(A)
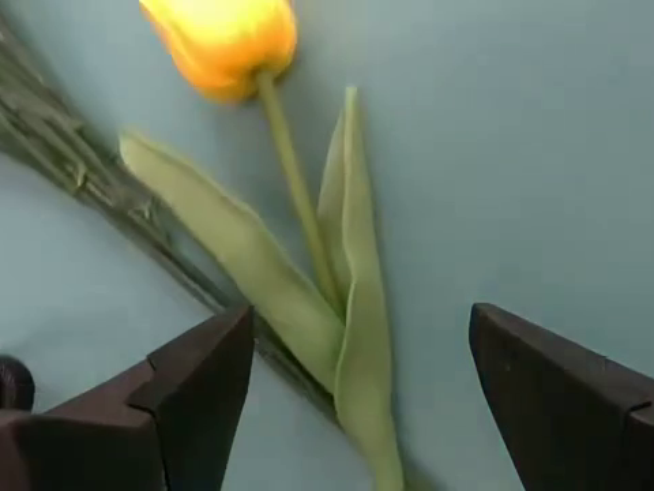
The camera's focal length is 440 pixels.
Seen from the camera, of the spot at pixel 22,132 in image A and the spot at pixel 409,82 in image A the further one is the spot at pixel 22,132 in image A.
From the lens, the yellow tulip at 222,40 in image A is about 104 mm away.
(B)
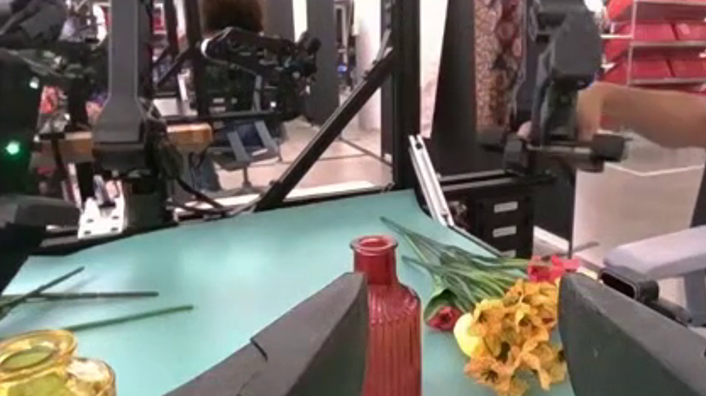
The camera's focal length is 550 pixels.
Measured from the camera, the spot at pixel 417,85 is 803 mm away.
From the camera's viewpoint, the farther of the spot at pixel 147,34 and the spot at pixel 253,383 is the spot at pixel 147,34.
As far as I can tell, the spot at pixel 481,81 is 3424 mm from the camera.
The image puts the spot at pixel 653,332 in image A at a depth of 106 mm.
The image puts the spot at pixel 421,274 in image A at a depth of 121 mm.
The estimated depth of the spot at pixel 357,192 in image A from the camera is 117 mm.
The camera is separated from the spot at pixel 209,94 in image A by 117 mm.
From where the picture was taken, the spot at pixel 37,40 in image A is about 154 mm away.
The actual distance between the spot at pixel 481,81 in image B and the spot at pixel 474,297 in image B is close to 3143 mm.
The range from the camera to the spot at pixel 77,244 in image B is 723 mm.
